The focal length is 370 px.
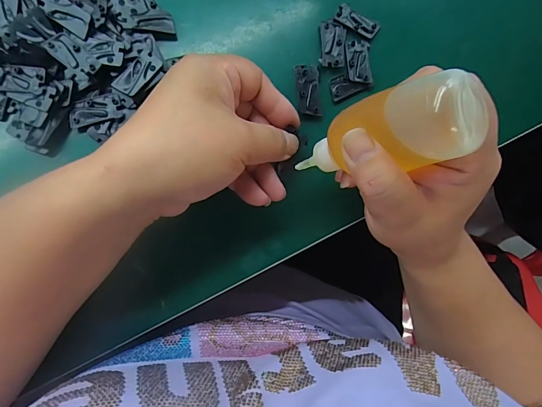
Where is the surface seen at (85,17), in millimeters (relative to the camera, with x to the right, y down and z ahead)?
(-120, -120, 237)

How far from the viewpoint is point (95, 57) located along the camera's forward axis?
0.789 ft

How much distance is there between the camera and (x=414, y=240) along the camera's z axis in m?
0.206

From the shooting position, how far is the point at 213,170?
0.618 ft

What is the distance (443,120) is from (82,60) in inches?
8.68

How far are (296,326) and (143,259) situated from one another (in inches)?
4.74

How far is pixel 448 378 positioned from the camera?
20.4 cm

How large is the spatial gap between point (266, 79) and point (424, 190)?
118mm

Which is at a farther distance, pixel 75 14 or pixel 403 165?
pixel 75 14

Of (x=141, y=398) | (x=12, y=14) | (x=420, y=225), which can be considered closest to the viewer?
(x=141, y=398)

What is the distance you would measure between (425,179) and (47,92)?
9.33 inches

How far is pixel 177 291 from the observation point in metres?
0.258

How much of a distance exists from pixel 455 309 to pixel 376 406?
0.353ft

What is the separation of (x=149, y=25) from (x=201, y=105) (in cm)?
10.8

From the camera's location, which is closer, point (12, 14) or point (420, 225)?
point (420, 225)

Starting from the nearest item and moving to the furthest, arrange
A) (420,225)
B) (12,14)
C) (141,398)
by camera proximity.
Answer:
(141,398) → (420,225) → (12,14)

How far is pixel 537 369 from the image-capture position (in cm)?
27.1

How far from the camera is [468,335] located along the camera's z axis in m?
0.253

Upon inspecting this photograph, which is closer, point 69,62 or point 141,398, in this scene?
point 141,398

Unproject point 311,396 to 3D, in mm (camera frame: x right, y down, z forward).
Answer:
(20, 96, 183)

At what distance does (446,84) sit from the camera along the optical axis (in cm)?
15.1

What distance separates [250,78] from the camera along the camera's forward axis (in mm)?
220

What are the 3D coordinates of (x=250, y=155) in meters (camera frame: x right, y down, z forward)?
(-0.011, -0.026, 0.199)
